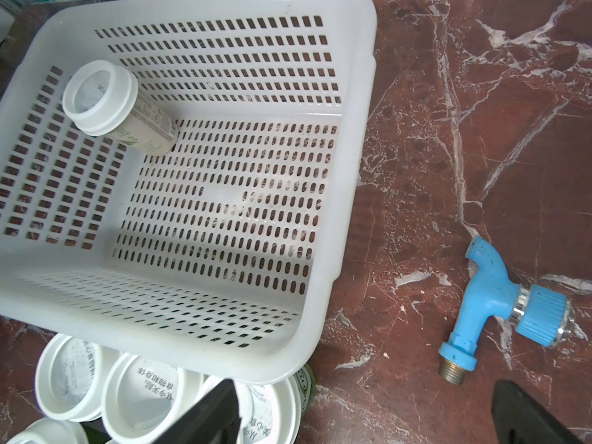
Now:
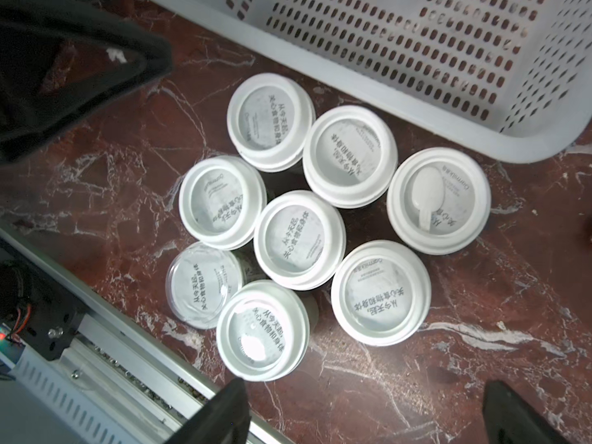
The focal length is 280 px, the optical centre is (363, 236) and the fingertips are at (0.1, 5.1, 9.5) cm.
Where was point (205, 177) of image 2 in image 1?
out of view
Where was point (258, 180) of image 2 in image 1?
[75, 437]
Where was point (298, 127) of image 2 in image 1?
[99, 375]
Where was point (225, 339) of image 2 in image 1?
out of view
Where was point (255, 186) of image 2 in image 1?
out of view
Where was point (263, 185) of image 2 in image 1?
[83, 440]
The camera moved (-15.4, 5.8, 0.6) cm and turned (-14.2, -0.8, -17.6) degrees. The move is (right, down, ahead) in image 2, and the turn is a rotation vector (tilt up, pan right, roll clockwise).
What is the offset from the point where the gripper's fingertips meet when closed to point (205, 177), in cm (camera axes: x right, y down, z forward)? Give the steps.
Same point in image 1: out of view, so can't triangulate
Depth by eye ≈ 23.1 cm
Right of the camera ≈ -13.0 cm
Down from the camera ≈ -4.5 cm
From the fingertips = (right, down, depth) - fingertips = (-13.0, -4.5, 23.1) - (0.1, 5.1, 9.5) = (-13.1, -9.6, 13.6) cm
Would the fingertips close on that exact spot? no
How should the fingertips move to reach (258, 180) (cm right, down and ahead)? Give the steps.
Same point in image 1: (75, 437)
Lens distortion: small
Without the rotation = (75, 437) rotated by (14.2, 0.8, 17.6) degrees = (77, 264)
Shift in x = 77 - 258 = -181 px
Pixels from centre = 77 - 363 = -286 px
Depth = (focal length * move right - pixels from centre * move ahead) / shift = (280 * (-15.4) - (-286) * 0.6) / (-181) = (-4312 - (-171.6)) / (-181) = -4140.4 / (-181) = 22.9 cm
Right of the camera ≈ -8.6 cm
Down from the camera ≈ -4.2 cm
From the fingertips = (right, down, depth) - fingertips = (-8.6, -4.2, 22.9) - (0.1, 5.1, 9.5) = (-8.7, -9.3, 13.4) cm
Would the fingertips close on that exact spot? no
